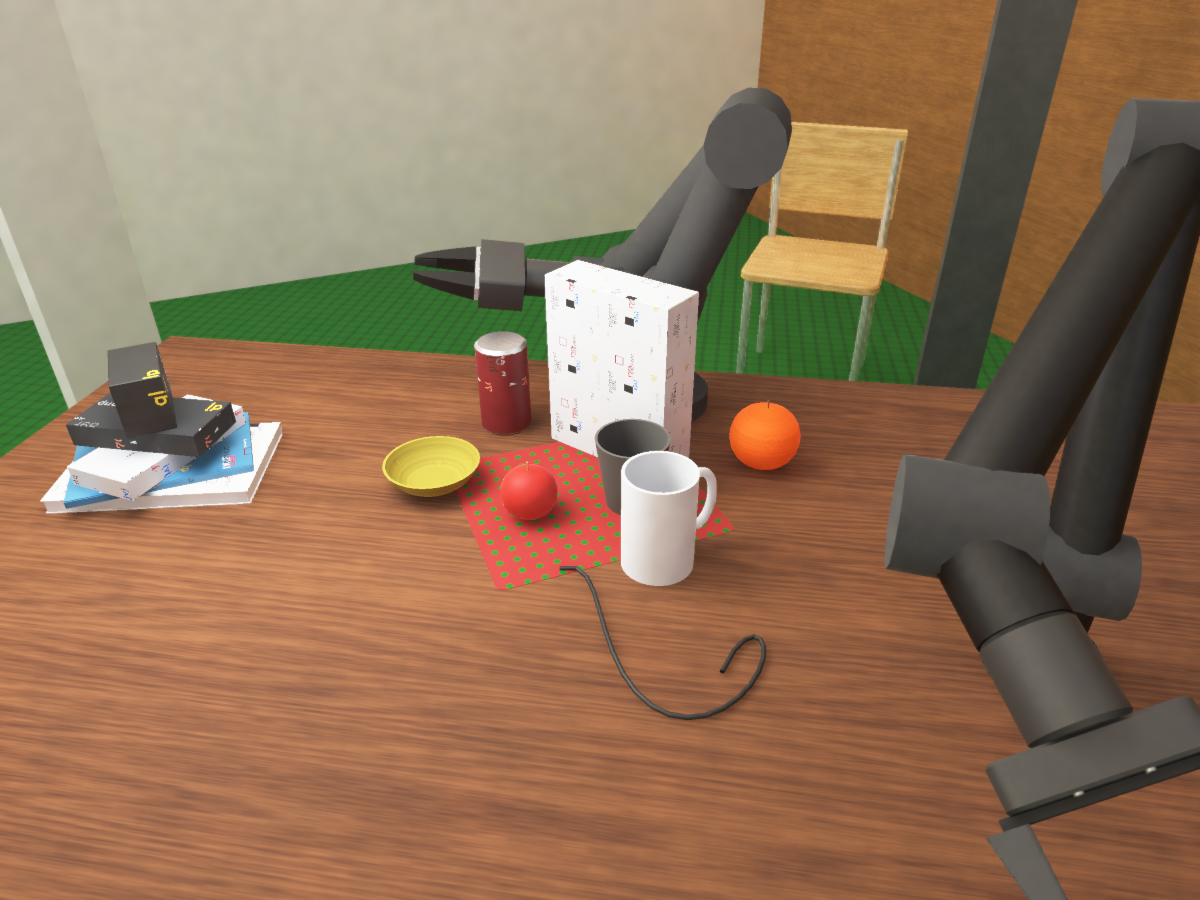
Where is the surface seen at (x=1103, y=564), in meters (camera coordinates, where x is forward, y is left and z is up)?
(0.654, -0.392, -0.089)

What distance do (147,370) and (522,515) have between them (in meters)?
0.449

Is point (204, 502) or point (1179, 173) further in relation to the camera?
point (204, 502)

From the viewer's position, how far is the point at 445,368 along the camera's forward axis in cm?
126.3

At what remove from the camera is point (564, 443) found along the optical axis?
1.079 meters

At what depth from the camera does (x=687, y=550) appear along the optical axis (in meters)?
0.840

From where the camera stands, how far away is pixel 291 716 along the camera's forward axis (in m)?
0.714

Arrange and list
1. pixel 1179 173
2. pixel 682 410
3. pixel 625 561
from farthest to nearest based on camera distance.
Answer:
1. pixel 682 410
2. pixel 625 561
3. pixel 1179 173

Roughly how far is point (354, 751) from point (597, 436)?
408 mm

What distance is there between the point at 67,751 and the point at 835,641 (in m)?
0.665

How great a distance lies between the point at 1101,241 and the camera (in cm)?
55.0

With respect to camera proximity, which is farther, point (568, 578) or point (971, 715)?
point (568, 578)

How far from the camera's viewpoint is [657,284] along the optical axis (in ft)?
3.089

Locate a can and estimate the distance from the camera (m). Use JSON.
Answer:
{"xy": [503, 382], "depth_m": 1.051}

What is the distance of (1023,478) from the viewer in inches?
18.58

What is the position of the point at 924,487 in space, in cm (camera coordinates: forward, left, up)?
(47.2, -18.2, -2.1)

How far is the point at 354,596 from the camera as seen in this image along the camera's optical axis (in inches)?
33.05

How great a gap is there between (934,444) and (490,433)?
0.573m
